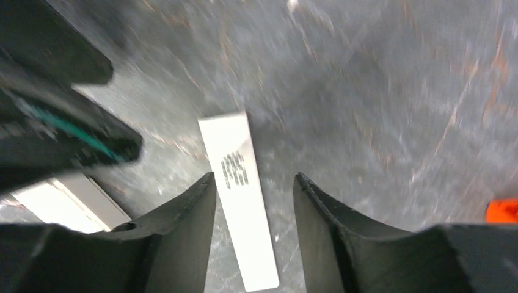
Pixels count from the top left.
Input: How far in front of the tool tip does the white printed strip at x=225, y=130 sit along the approach axis, ignoring sideways offset in cm? Leave out the unit.
Output: 3.0
Input: how much do we shift the wrist sideways to center the fingers on the white printed strip at x=225, y=130
(Unit: cm)
Output: 1.8 to the left
